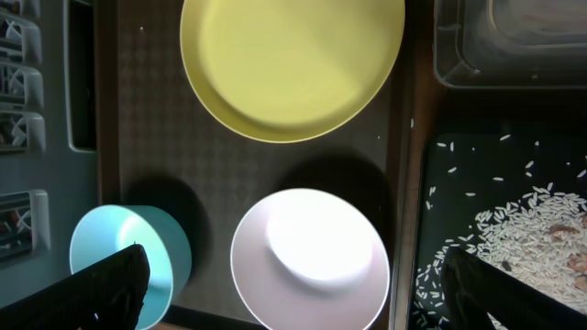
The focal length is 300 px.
EE-frame vertical error the yellow plate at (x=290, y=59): 1.9 in up
the blue bowl at (x=115, y=225) fingertip range: 11.0 in
sideways offset of the white bowl at (x=300, y=218) from fingertips: 0.3 in to the right
